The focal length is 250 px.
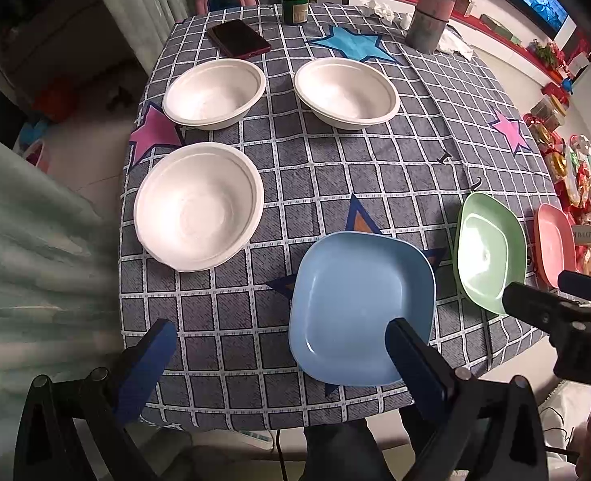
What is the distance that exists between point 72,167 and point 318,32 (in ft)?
4.879

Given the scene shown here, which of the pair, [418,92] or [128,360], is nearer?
[128,360]

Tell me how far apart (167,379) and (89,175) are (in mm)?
1315

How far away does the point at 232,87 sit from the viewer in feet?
1.011

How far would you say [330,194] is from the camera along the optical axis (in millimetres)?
276

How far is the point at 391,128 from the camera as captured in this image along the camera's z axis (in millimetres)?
303

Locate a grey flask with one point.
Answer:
(431, 14)

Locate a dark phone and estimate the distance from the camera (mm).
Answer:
(238,38), 359 mm

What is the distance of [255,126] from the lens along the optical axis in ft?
0.986

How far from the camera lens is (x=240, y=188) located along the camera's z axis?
258 millimetres

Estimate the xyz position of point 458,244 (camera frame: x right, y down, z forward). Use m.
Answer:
(0.183, 0.003, 0.238)

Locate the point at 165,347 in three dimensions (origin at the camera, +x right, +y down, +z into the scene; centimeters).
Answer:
(-5.3, 4.4, 8.6)

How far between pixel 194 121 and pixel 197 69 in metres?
0.116

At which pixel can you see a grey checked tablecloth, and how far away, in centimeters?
(327, 168), 28.2 centimeters

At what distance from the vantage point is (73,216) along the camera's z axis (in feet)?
1.214

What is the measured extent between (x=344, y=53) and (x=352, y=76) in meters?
0.111

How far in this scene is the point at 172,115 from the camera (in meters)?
0.273

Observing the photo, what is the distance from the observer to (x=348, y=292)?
0.795ft
